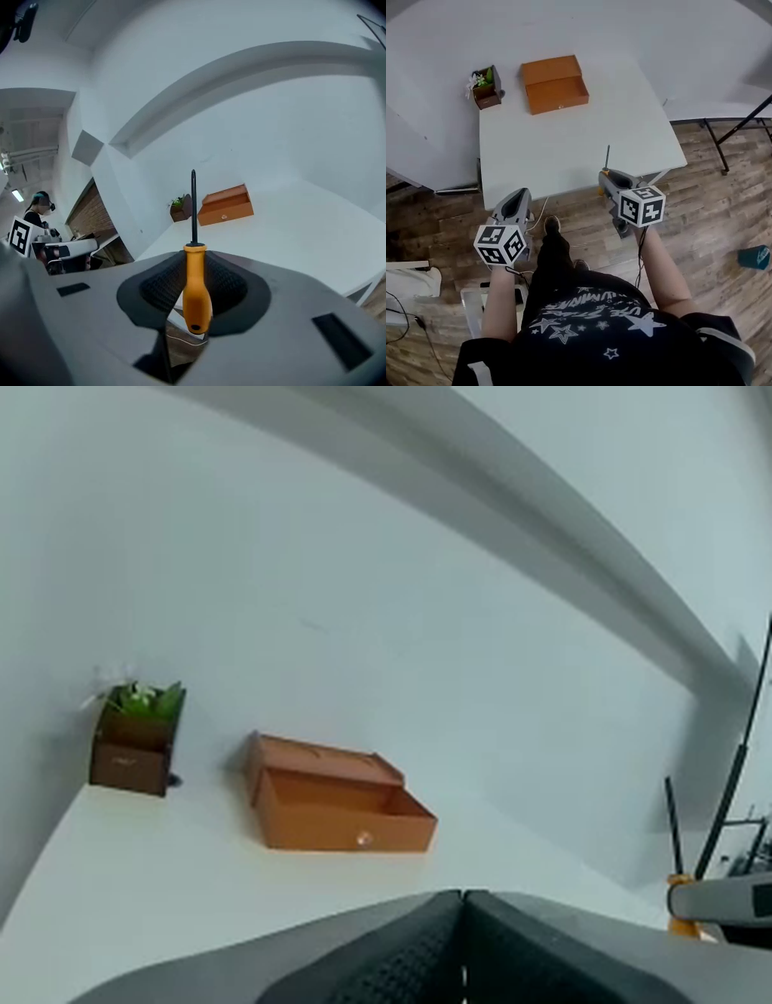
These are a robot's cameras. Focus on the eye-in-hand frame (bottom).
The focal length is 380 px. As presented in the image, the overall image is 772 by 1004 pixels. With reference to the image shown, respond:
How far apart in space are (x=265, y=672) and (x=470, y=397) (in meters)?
0.620

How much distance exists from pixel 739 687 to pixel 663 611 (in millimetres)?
1106

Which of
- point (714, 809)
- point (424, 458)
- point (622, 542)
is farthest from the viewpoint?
point (714, 809)

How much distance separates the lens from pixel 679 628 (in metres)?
1.241

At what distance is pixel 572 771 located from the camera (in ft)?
3.682

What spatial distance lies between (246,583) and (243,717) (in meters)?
0.236

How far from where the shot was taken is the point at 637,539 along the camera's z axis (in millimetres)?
851

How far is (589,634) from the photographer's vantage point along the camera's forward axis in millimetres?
1062

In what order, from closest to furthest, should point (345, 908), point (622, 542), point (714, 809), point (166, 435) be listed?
point (345, 908) → point (166, 435) → point (622, 542) → point (714, 809)

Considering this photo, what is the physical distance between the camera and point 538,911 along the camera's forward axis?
8.6 centimetres

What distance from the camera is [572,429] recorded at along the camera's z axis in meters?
0.705

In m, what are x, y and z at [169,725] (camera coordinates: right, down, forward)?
(-0.313, 0.042, 0.537)

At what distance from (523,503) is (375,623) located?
0.510 meters

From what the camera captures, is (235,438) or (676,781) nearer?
(235,438)

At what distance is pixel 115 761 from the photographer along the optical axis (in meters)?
0.476

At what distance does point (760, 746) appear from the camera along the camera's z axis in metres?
1.284

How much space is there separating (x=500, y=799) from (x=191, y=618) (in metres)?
0.844

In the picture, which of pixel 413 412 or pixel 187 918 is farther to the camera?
pixel 413 412

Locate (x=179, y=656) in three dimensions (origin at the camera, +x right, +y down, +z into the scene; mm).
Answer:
(-348, -65, 633)

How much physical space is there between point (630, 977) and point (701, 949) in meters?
0.021

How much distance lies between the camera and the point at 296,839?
47.6 cm

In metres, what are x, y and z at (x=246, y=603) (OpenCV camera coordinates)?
(-0.246, -0.159, 0.667)
